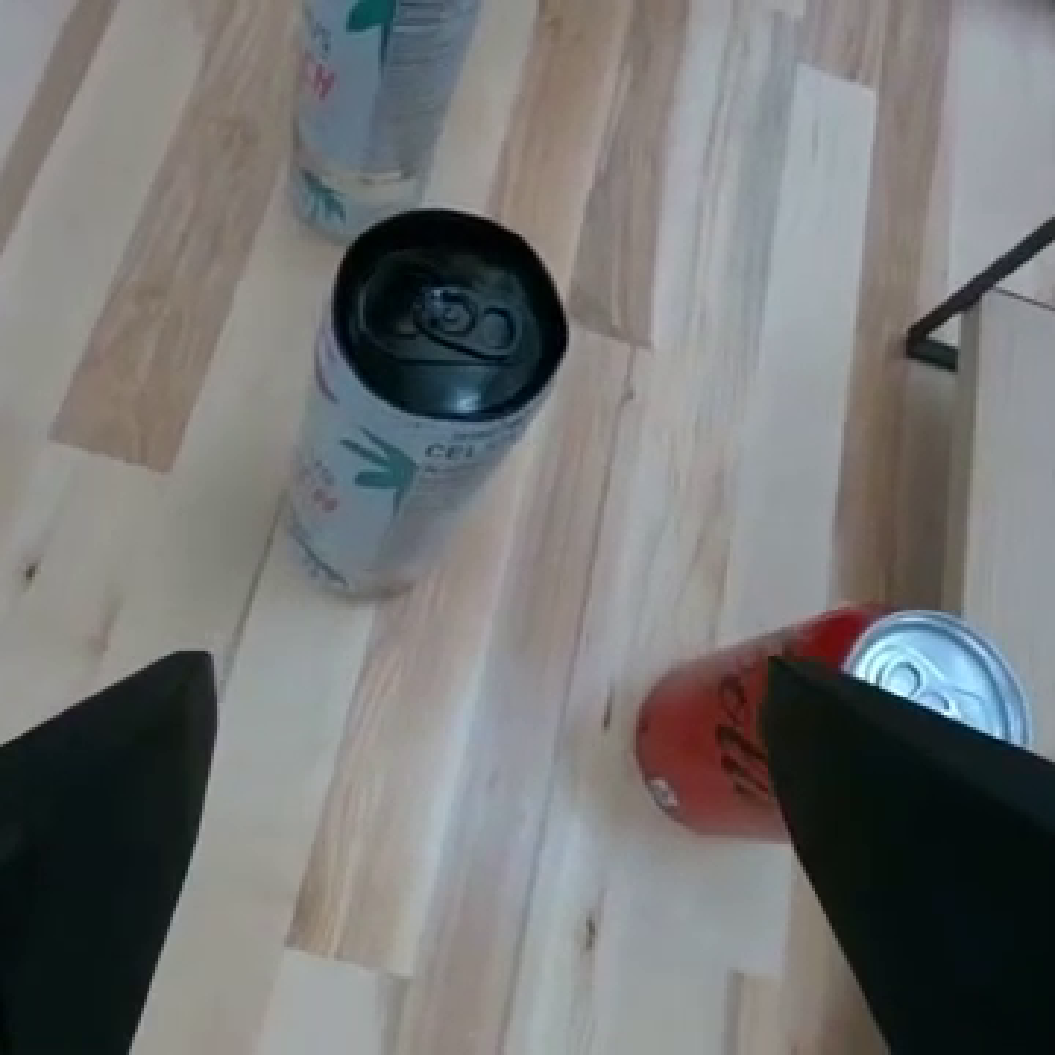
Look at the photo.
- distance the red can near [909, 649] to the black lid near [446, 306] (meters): 0.15
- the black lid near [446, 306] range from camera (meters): 0.22
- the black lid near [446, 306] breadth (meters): 0.05
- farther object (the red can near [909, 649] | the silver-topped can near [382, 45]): silver-topped can
